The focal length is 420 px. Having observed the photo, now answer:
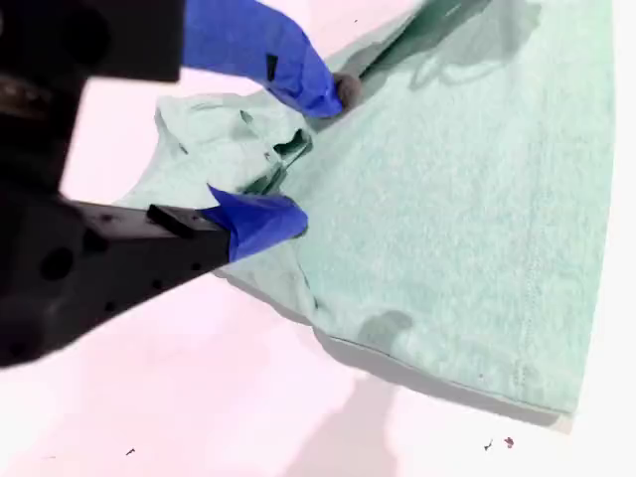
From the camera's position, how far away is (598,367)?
134 millimetres

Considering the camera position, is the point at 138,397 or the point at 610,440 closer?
the point at 610,440

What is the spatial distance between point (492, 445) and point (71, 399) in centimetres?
21.3

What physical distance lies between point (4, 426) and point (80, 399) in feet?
0.200

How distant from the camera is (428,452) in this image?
0.146m

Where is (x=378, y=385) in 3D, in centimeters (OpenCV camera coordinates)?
(1.4, 6.4, 16.2)

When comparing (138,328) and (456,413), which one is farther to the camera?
(138,328)

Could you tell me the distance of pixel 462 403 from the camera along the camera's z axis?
0.484ft

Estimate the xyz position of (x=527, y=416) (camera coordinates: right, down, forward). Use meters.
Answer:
(0.059, 0.065, 0.137)

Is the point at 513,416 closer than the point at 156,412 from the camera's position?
Yes

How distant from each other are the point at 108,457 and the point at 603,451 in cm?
20.4

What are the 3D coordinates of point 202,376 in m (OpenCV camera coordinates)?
(-0.064, 0.074, 0.200)

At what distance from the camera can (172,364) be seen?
0.693 ft

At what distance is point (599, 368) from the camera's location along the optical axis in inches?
5.28

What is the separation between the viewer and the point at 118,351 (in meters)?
0.232

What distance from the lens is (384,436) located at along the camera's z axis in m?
0.154

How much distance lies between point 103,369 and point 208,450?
8.7cm

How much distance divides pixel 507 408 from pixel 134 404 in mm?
171

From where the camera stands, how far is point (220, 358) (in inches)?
7.85

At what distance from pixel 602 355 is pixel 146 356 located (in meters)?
0.201

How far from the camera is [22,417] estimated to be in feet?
0.797
